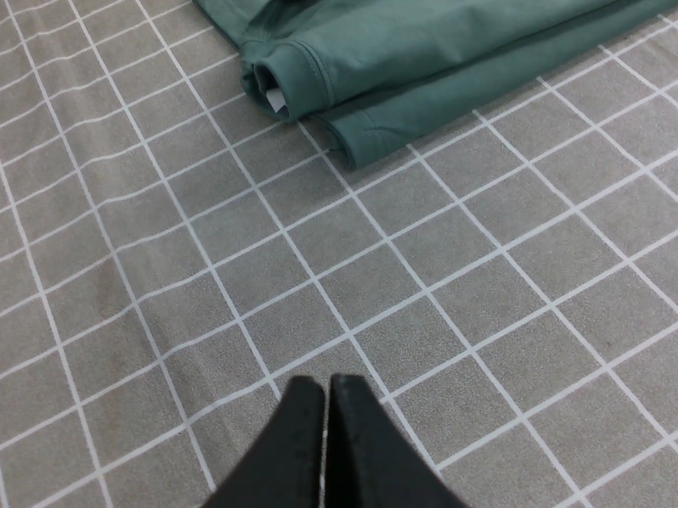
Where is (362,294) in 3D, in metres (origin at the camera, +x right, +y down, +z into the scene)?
(0.013, 0.022, 0.346)

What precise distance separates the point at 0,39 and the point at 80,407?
34.1cm

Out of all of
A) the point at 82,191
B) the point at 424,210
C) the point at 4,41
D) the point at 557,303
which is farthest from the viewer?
the point at 4,41

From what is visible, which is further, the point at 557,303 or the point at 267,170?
the point at 267,170

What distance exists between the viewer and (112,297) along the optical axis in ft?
1.193

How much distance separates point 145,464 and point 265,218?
15.3 cm

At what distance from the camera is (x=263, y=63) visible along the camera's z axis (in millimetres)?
364

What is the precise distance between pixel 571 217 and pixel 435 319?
9.8 centimetres

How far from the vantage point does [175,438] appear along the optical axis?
0.315m

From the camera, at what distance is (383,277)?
35.0 centimetres

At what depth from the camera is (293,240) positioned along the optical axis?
37.0cm

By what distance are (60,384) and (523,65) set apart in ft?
1.081

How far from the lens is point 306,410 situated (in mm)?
98

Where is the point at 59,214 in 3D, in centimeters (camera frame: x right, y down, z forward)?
(-17.9, -2.5, 40.2)

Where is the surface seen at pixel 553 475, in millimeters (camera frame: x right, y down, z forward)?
(95, 98, 287)

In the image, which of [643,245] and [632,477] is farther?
[643,245]

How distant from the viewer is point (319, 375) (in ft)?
1.061

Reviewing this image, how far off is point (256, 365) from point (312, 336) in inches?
1.31

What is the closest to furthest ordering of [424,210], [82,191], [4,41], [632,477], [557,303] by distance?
[632,477] → [557,303] → [424,210] → [82,191] → [4,41]

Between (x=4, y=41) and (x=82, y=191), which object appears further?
(x=4, y=41)

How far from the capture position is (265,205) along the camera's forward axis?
38.7 cm

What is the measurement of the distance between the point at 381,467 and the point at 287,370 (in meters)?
0.248

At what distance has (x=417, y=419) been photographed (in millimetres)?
306
